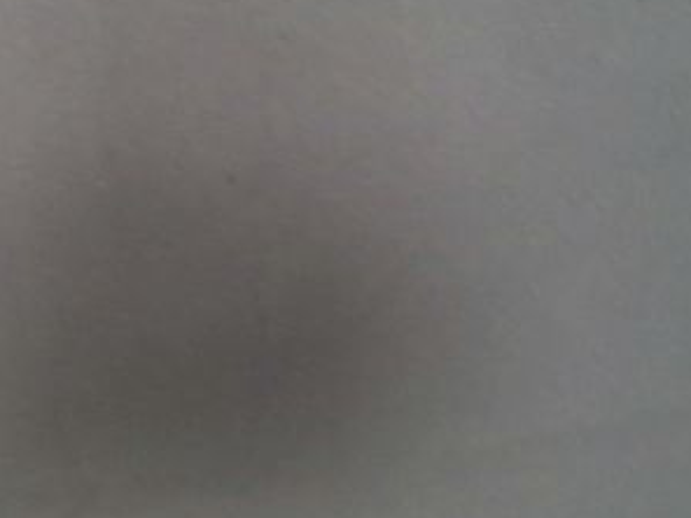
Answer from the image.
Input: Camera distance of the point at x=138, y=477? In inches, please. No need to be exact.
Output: 10
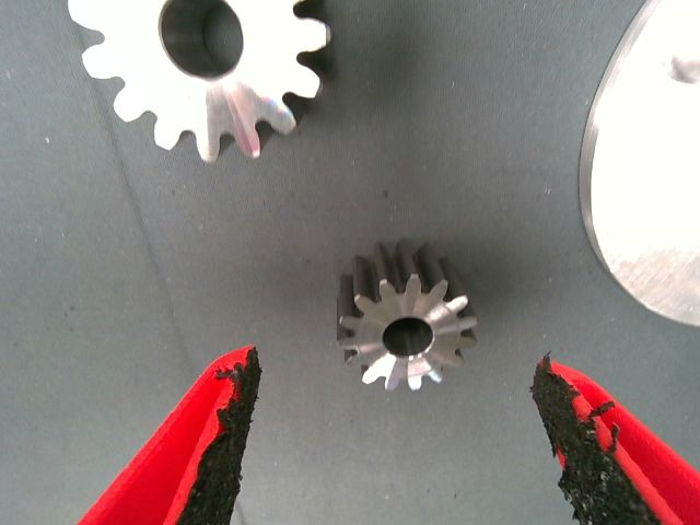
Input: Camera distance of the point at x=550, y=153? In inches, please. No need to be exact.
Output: 5
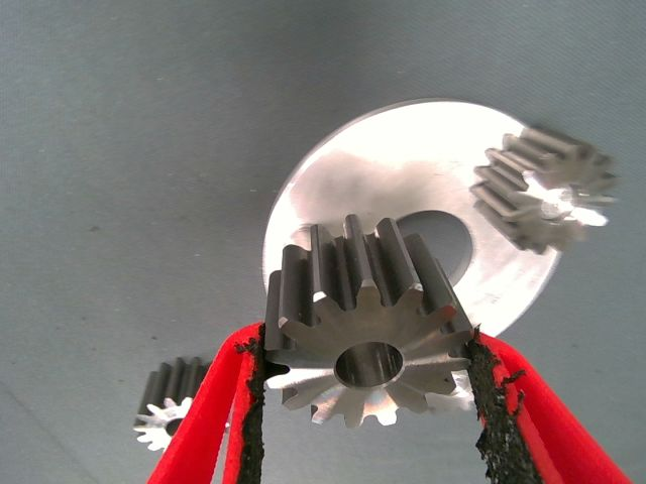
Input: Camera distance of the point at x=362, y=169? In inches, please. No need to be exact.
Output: 6
